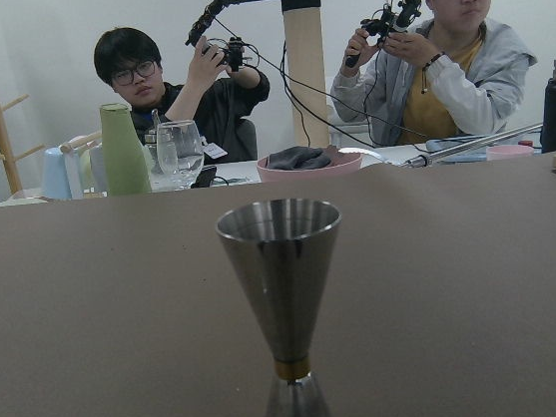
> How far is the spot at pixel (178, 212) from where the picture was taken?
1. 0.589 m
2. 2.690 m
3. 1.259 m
1
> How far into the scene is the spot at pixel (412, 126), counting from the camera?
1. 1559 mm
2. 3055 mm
1
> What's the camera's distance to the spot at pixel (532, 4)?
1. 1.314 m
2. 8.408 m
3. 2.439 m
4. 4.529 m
3
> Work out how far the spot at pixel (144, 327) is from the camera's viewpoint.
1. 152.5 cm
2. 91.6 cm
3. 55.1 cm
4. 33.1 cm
4
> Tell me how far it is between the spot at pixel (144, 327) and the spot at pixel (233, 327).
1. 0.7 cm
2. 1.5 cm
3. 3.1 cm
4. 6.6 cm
4
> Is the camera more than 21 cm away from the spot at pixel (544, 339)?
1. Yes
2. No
1
